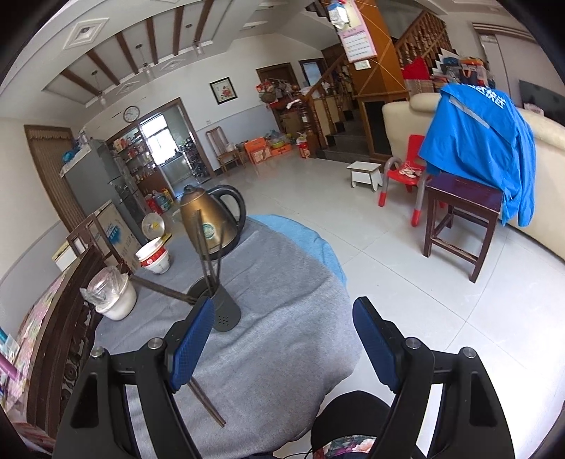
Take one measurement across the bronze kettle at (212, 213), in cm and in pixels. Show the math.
True size ≈ 21.8 cm
Endpoints: (212, 188), (214, 259)
Apparent size = sqrt((214 - 212)^2 + (259 - 188)^2) = 71 px
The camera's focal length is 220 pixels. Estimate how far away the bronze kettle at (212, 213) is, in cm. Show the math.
Depth = focal length * true size / apparent size = 220 * 21.8 / 71 = 67.5 cm
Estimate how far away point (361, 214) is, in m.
1.615
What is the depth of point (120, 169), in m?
2.806
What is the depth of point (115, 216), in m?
2.048
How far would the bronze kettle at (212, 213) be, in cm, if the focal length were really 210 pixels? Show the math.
Depth = focal length * true size / apparent size = 210 * 21.8 / 71 = 64.5 cm
